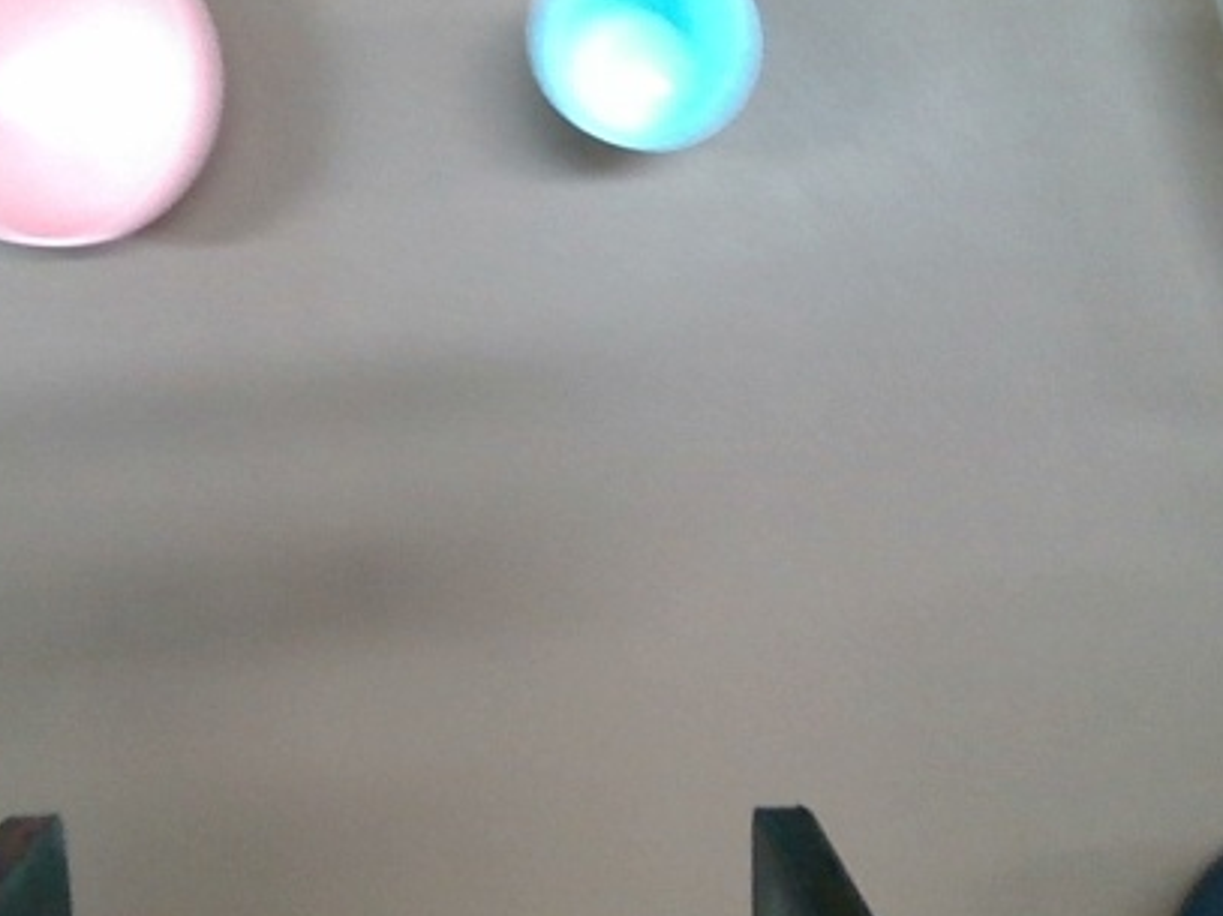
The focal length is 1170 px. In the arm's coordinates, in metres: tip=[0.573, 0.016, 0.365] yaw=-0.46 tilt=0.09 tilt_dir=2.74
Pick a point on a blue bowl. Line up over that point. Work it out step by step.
Blue bowl: pixel (647, 37)
Where the gripper would land: (531, 435)
Offset right in the picture ~ 0.050 m
Offset up in the picture ~ 0.171 m
Picture right, in the arm's axes = (cos(yaw), sin(yaw)) = (cos(-0.46), sin(-0.46)) = (0.896, -0.444)
Picture up, in the arm's axes = (-sin(yaw), cos(yaw)) = (0.444, 0.896)
Move = offset right * picture right + offset up * picture up = 0.050 * (0.896, -0.444) + 0.171 * (0.444, 0.896) = (0.121, 0.131) m
New position = tip + move = (0.573, 0.016) + (0.121, 0.131) = (0.694, 0.147) m
Length of the move = sqrt(0.121**2 + 0.131**2) = 0.178 m
Lined up before moving (within 0.02 m)? 0.178 >= 0.02, so no
